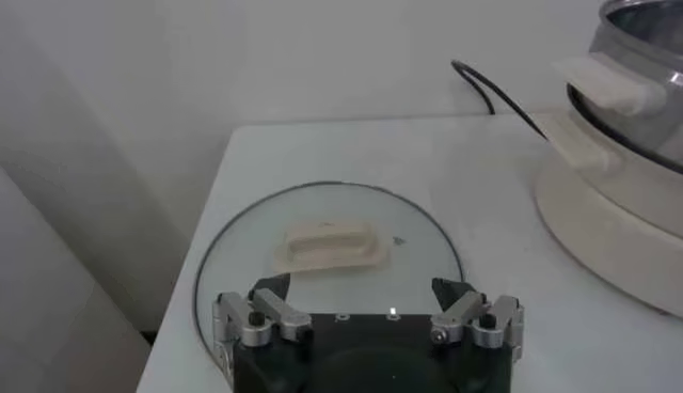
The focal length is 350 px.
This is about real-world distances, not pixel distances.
Point (412,68) lies at a distance from point (355,159) of about 7.1 in.
Point (6,114) lies at roughly 22.4 in from the camera.
Point (355,159) has a depth from the camera of 20.6 in.
In terms of distance to the camera, between point (633,237) and point (412,68) the larger belongs to point (412,68).
The range from the camera to point (97,326) is 25.2 in.
The camera is separated from point (33,378) by 20.4 in.
The distance from the camera to point (231,176) is 19.7 in.
